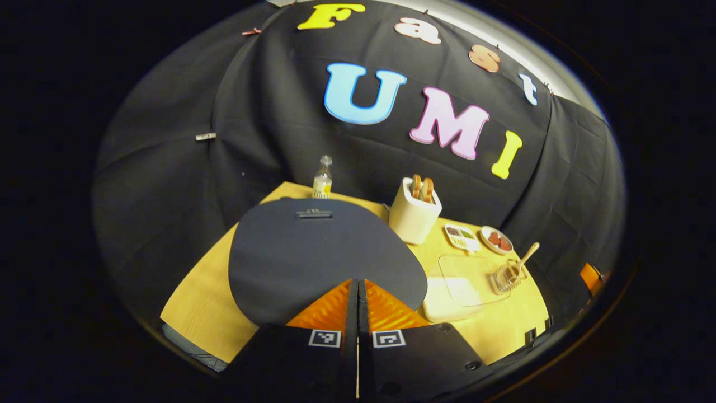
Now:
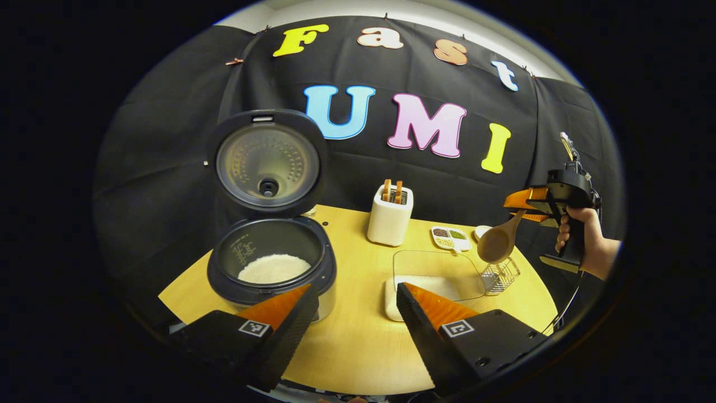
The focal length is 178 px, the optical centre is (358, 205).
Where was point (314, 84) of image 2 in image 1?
[340, 61]
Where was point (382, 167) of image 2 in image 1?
[399, 158]
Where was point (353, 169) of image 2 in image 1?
[370, 158]
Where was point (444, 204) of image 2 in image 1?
[452, 202]
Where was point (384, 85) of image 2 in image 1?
[415, 76]
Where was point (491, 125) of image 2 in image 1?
[507, 133]
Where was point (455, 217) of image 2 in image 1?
[459, 215]
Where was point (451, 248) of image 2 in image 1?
[464, 248]
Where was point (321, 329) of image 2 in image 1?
hidden
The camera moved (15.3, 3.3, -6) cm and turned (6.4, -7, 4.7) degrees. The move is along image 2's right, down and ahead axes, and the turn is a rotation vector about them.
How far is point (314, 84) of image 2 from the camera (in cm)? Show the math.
Match in image 1: (340, 61)
Lens distortion: too large to triangulate
Estimated depth ~ 67.4 cm
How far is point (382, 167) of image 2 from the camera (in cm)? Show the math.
Match in image 1: (399, 158)
Lens distortion: too large to triangulate
Estimated depth ~ 80.4 cm
